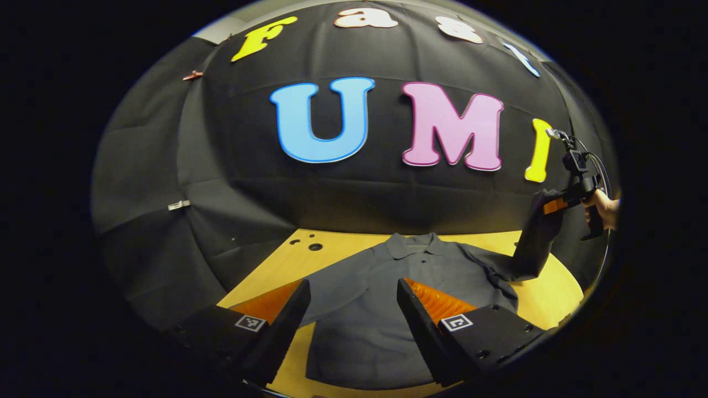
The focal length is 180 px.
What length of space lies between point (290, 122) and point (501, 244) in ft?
3.043

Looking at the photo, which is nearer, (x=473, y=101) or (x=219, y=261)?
(x=473, y=101)

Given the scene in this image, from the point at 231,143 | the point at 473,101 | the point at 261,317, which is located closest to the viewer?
the point at 261,317

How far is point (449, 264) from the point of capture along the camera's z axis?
18.40 inches

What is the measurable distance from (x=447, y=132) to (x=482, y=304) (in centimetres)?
53.2

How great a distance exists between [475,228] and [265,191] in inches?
33.24

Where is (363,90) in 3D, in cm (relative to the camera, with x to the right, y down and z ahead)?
(3.0, -37.8, 42.5)

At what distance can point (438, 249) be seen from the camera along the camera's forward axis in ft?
1.819

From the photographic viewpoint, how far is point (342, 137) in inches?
19.51

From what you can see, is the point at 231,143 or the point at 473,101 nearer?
the point at 473,101

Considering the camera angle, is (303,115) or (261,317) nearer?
(261,317)

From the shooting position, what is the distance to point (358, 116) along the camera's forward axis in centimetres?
46.2

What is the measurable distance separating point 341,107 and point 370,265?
0.540 m

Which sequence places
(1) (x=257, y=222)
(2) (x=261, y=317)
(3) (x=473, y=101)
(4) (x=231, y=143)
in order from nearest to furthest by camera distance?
(2) (x=261, y=317)
(3) (x=473, y=101)
(4) (x=231, y=143)
(1) (x=257, y=222)

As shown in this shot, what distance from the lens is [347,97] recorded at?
438mm

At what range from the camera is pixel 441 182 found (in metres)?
0.521

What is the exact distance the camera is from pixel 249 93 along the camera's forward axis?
17.37 inches

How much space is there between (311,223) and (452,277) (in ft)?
1.823

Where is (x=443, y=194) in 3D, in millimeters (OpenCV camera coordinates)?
(304, -33, 541)

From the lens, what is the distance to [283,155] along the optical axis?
0.544m

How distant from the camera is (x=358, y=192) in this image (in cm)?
58.4

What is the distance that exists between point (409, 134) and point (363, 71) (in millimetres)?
272

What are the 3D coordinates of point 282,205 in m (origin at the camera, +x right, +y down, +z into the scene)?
(-0.274, 0.011, 0.651)
